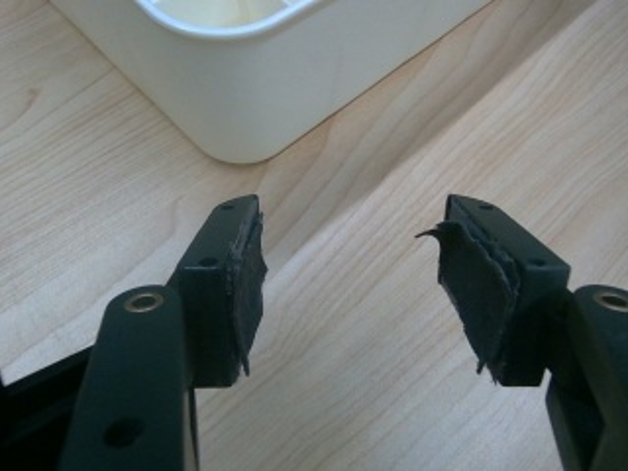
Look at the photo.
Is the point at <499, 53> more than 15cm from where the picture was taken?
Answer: Yes.
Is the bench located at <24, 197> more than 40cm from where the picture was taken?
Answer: No.
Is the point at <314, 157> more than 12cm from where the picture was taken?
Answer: Yes.
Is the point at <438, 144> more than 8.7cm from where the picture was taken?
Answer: Yes.
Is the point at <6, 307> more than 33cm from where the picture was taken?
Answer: No.
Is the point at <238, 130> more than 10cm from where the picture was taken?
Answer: Yes.
